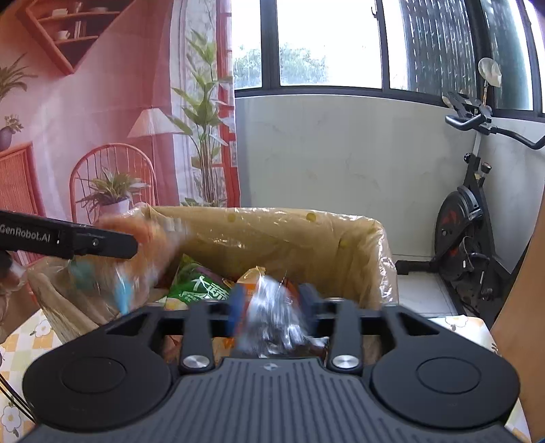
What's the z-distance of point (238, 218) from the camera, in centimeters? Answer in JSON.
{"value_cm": 27.4}
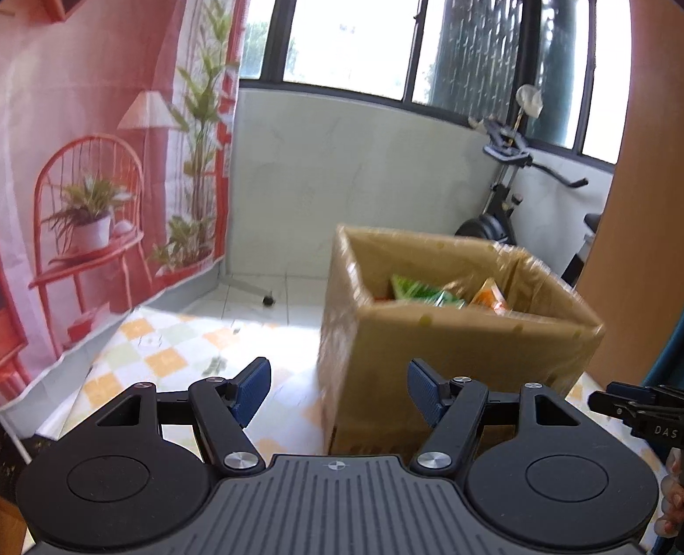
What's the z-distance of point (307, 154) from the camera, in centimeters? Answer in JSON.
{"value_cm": 156.0}
